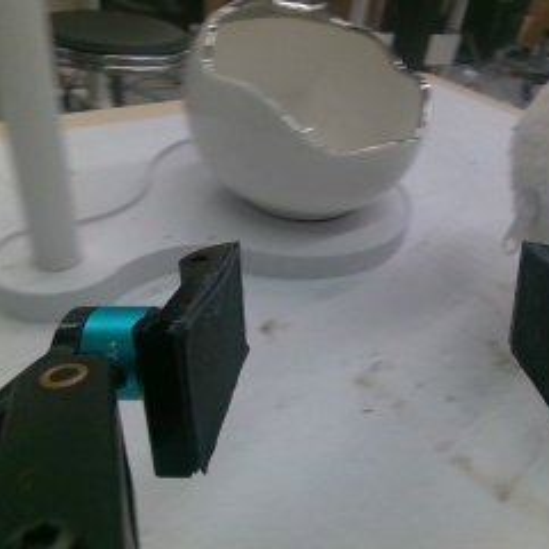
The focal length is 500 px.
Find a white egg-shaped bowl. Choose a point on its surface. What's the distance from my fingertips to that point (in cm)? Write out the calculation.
Where the fingertips would meet: at (379, 307), depth ≈ 11.4 cm
White egg-shaped bowl: at (307, 101), depth ≈ 32.7 cm
Forward = object depth − fingertip depth = 32.7 − 11.4 = 21.3 cm
Right of the fingertips ≈ -2.9 cm
Down from the fingertips ≈ -12.2 cm
Straight-line distance = √(forward² + right² + down²) = √(21.3² + (-2.9)² + (-12.2)²) = 24.7 cm
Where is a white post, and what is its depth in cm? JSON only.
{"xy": [14, 24], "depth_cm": 16.5}
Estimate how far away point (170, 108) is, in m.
0.431
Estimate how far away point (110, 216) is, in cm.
26.3
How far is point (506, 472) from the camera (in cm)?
19.3
